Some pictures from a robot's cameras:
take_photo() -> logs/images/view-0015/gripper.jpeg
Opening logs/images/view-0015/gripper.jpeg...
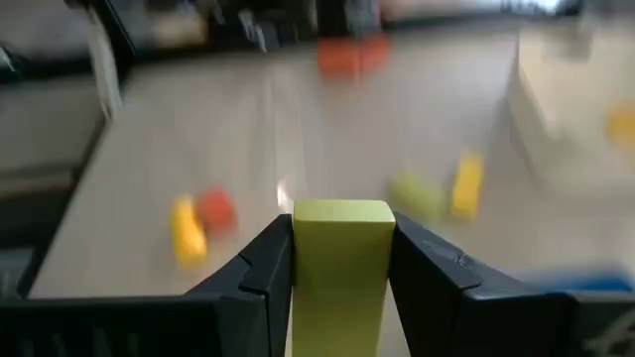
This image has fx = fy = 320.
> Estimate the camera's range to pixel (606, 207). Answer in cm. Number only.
32.0
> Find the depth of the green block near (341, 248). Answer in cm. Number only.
9.3
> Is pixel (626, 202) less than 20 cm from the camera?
No
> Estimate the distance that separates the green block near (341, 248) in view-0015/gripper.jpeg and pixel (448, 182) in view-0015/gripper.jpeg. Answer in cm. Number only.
29.9
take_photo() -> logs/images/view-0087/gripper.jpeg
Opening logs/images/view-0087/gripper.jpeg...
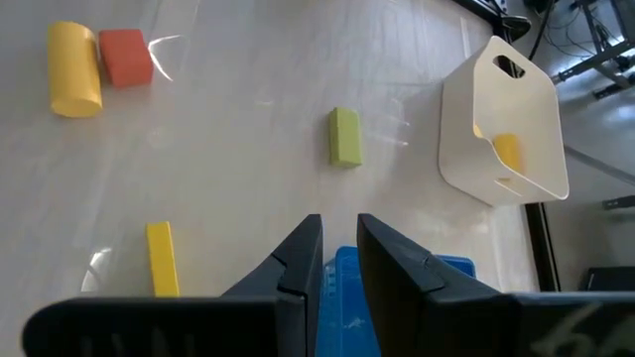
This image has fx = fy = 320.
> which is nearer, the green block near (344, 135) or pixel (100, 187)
pixel (100, 187)
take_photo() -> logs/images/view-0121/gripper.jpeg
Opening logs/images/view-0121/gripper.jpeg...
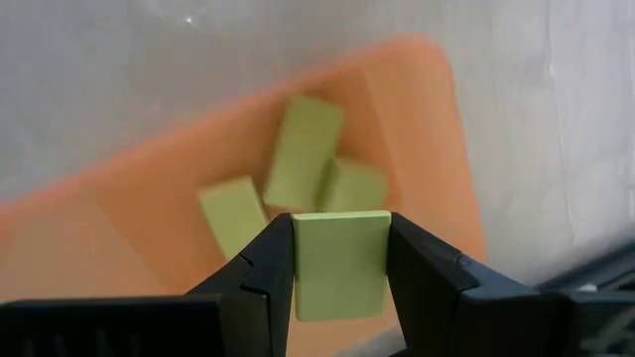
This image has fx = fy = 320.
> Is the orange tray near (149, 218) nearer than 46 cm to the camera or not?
Yes
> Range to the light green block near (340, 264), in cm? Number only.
10.0
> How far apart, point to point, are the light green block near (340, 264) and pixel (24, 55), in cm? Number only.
17.7
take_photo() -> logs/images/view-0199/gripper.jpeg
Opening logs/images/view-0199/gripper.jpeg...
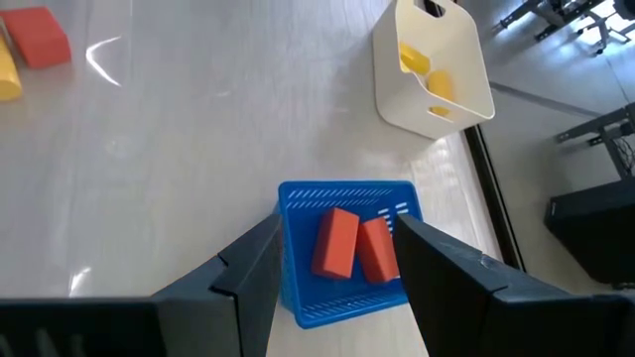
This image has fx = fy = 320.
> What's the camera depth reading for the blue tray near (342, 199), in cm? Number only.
32.4
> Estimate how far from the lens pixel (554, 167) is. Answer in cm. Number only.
248.0
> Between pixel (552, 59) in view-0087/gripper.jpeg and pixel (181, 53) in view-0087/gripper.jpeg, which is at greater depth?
pixel (552, 59) in view-0087/gripper.jpeg
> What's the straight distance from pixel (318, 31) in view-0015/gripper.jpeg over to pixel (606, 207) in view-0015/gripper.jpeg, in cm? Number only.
46.1
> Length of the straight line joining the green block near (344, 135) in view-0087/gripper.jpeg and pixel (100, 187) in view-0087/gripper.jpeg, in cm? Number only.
21.7
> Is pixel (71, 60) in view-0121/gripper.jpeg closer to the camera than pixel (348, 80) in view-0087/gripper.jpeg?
Yes
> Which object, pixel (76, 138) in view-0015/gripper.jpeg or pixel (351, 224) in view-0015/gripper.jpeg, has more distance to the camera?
pixel (76, 138) in view-0015/gripper.jpeg
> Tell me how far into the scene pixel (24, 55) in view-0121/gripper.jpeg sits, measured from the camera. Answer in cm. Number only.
15.2
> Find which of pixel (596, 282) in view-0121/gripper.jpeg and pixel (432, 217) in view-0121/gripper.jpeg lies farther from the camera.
pixel (596, 282) in view-0121/gripper.jpeg
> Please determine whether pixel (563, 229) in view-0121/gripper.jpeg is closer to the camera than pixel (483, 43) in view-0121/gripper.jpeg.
No
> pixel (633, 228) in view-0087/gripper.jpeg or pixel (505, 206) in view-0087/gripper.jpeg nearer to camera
pixel (505, 206) in view-0087/gripper.jpeg
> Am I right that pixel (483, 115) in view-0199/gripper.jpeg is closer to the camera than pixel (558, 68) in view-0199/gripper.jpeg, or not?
Yes
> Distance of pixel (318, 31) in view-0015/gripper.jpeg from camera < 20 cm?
No
